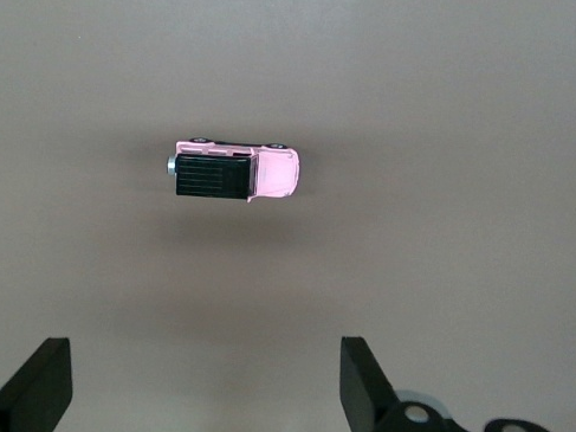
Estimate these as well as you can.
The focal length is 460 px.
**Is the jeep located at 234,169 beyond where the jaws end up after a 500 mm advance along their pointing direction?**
no

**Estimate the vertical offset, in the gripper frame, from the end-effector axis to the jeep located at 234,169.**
43 mm up

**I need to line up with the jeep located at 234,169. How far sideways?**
9 mm right

